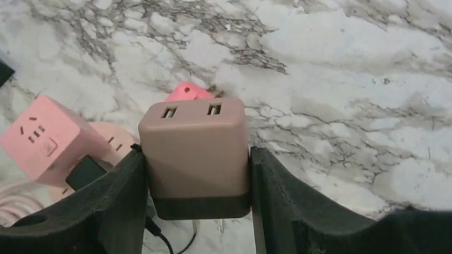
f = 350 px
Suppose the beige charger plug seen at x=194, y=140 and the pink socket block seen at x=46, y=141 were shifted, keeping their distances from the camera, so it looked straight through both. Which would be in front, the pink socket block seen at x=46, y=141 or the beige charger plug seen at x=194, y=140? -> The beige charger plug.
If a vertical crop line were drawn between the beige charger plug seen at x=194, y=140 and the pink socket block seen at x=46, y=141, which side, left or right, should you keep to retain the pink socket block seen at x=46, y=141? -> Left.
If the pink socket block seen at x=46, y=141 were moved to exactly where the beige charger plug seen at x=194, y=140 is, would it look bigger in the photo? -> Yes.
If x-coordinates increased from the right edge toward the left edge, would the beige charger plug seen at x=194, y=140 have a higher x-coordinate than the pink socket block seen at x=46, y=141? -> No.
